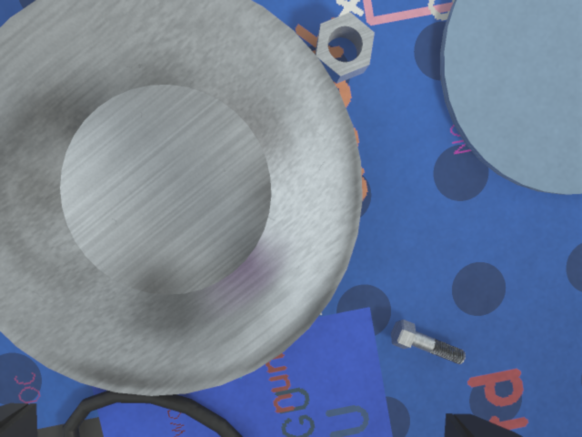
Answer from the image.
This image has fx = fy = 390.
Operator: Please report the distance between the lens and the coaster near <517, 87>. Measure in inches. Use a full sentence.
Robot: The coaster near <517, 87> sits 5.7 in from the camera.
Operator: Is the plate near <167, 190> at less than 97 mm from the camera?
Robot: No.
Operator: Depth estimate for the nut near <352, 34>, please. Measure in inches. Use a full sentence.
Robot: From where the picture was taken, the nut near <352, 34> is about 5.5 in away.
